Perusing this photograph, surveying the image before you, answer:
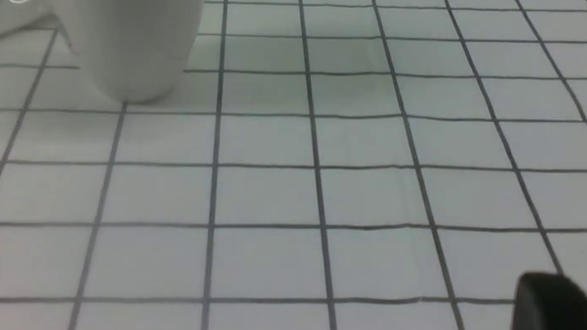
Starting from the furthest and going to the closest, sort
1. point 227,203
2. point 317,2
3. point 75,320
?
1. point 317,2
2. point 227,203
3. point 75,320

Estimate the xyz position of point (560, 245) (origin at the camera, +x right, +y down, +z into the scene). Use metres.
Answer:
(0.116, 0.035, 0.328)

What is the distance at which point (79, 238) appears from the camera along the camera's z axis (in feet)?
1.05

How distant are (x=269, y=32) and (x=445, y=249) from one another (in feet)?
0.64

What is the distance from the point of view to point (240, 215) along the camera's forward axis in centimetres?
33.4

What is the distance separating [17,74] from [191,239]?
0.520 ft

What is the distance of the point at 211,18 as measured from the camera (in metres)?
0.47

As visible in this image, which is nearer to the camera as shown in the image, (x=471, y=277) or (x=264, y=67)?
(x=471, y=277)

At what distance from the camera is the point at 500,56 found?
17.62 inches

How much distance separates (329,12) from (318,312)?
0.24 m

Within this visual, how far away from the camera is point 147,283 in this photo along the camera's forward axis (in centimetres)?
30.3

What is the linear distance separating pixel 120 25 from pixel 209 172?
7.9 centimetres

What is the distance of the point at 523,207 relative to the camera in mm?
346

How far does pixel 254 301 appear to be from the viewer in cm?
29.8

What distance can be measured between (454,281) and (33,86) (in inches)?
9.42

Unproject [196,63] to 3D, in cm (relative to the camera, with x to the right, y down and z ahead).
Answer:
(-5.5, -5.8, 42.7)

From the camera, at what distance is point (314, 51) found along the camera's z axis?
17.42 inches

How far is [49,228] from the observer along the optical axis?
324mm

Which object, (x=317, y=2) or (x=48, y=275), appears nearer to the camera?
(x=48, y=275)

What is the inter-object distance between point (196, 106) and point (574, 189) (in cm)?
19.2

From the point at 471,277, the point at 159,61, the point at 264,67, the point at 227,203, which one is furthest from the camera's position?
the point at 264,67

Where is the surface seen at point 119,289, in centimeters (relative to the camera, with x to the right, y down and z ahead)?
(-6.8, 4.8, 30.0)

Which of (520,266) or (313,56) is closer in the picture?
(520,266)
